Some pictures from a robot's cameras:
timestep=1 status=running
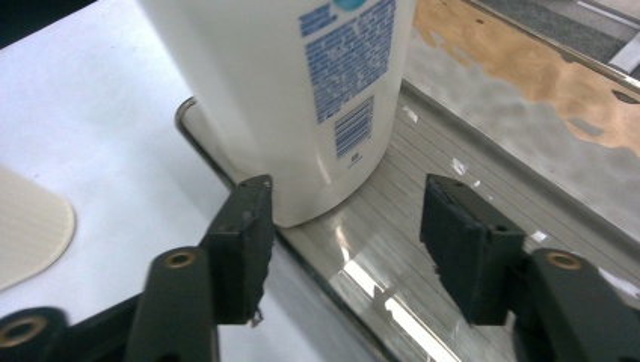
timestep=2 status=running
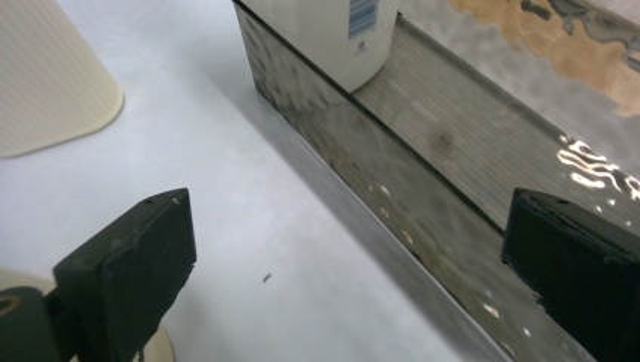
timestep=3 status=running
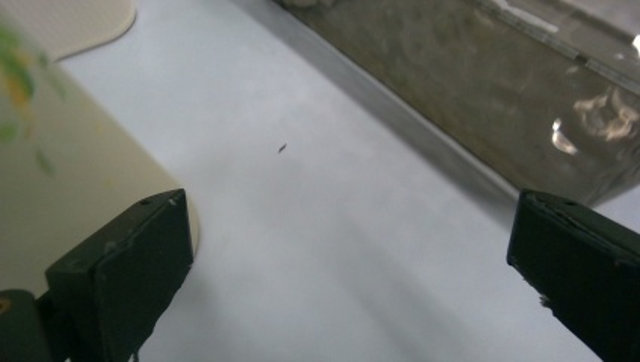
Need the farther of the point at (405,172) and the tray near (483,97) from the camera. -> the point at (405,172)
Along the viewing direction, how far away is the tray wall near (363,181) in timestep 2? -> That's 187mm.
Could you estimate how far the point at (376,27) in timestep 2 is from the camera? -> About 208mm.
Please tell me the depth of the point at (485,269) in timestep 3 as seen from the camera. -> Roughly 154mm from the viewpoint.
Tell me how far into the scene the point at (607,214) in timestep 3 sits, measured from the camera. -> 161mm, roughly.
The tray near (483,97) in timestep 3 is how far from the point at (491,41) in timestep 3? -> Around 27mm.
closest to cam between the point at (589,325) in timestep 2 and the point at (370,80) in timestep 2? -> The point at (589,325) in timestep 2.
